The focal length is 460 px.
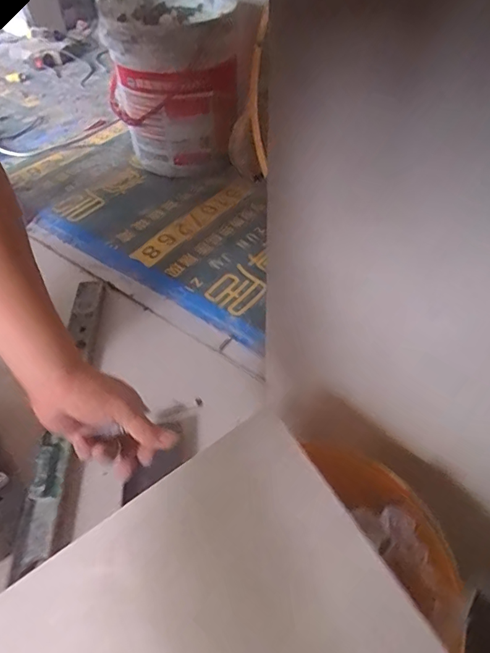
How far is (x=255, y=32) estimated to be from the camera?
94.3 cm

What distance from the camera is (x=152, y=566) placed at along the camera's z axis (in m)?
0.369

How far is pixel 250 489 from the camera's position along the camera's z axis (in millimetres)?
377

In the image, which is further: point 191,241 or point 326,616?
point 191,241

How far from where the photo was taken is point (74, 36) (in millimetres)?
1796

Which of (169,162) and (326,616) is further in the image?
(169,162)

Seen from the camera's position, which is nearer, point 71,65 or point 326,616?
point 326,616

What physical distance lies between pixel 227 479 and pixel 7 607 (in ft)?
0.649

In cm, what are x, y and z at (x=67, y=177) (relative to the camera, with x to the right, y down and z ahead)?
(-46.2, -38.8, 121.5)

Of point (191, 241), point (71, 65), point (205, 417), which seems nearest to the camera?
point (205, 417)

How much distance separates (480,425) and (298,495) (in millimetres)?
212

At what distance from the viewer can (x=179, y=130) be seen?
111.6 cm

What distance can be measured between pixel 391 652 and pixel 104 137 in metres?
1.373

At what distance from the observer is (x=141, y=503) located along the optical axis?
39.4 centimetres

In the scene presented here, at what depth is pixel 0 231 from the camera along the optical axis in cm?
38.6

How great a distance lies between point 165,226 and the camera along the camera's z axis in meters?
1.066

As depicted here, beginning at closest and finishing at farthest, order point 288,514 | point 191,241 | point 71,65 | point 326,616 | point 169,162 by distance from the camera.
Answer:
point 326,616 → point 288,514 → point 191,241 → point 169,162 → point 71,65

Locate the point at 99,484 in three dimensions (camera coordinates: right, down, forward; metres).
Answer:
(-0.214, 0.231, 0.681)

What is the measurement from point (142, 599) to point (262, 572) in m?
0.097

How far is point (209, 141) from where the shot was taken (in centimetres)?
111.9

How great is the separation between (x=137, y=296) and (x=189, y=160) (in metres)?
0.415

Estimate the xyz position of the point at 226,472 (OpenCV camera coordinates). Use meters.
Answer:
(-0.015, 0.122, 0.387)

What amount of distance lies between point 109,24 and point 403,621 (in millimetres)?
1124
